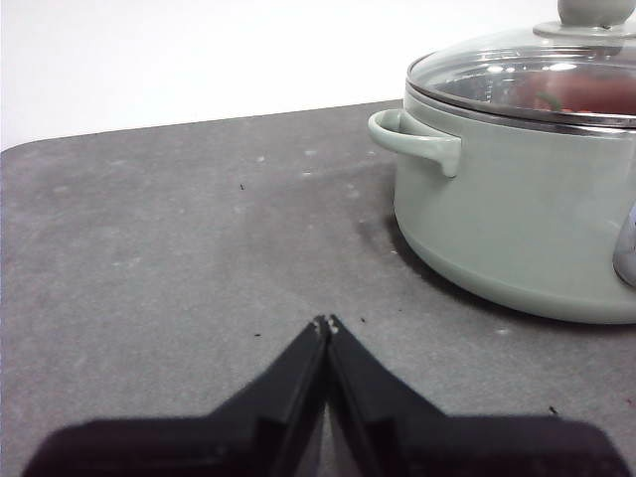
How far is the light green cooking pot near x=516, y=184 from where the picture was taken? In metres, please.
0.250 metres
